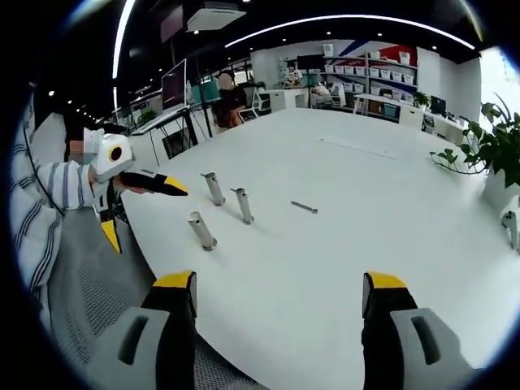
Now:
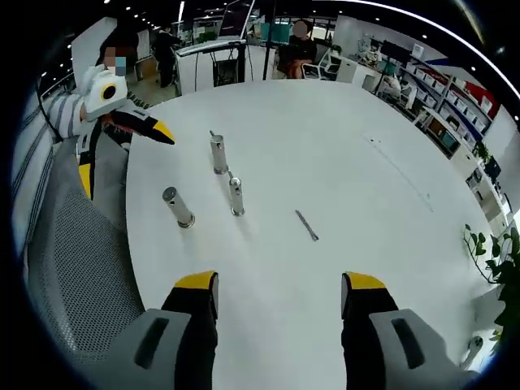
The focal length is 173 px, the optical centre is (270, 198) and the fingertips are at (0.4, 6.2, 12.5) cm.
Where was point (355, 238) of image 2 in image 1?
[345, 200]
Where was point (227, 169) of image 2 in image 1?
[224, 200]
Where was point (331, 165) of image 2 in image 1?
[301, 166]
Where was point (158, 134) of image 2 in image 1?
[170, 188]
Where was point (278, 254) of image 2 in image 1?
[295, 233]
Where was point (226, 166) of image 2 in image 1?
[223, 197]
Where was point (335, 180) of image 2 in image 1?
[309, 173]
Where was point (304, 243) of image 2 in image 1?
[309, 220]
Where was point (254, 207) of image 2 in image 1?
[260, 212]
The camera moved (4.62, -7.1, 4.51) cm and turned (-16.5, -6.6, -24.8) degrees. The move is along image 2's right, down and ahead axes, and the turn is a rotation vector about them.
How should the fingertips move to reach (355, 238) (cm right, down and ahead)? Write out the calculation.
In image 1: (345, 200)
Lens distortion: large, but it mostly cancels out here
Corrected for the turn = (345, 200) rotated by (16.5, 6.6, 24.8) degrees = (373, 188)
Shift in y = 188 - 238 = -50 px
Pixels from centre = 188 - 198 = -10 px
Depth = (focal length × move down - pixels from centre × move ahead) / shift = (173 × (-7.1) - (-10) × 4.51) / (-50) = (-1228.3 - (-45.1)) / (-50) = -1183.2 / (-50) = 23.7 cm
Right of the camera ≈ 13.0 cm
Down from the camera ≈ 6.1 cm
From the fingertips = (right, down, depth) - fingertips = (13.0, 6.1, 23.7) - (0.4, 6.2, 12.5) = (12.6, -0.1, 11.2) cm
Between the fingers? no
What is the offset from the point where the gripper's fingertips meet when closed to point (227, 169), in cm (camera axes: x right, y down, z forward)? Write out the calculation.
In image 1: (224, 200)
Lens distortion: small
Corrected for the turn = (224, 200) rotated by (16.5, 6.6, 24.8) degrees = (257, 135)
Shift in y = 135 - 169 = -34 px
Pixels from centre = 135 - 198 = -63 px
Depth = (focal length × move down - pixels from centre × move ahead) / shift = (173 × (-7.1) - (-63) × 4.51) / (-34) = (-1228.3 - (-284.13)) / (-34) = -944.17 / (-34) = 27.8 cm
Right of the camera ≈ -7.3 cm
Down from the camera ≈ -4.9 cm
From the fingertips = (right, down, depth) - fingertips = (-7.3, -4.9, 27.8) - (0.4, 6.2, 12.5) = (-7.7, -11.1, 15.3) cm
Between the fingers? no
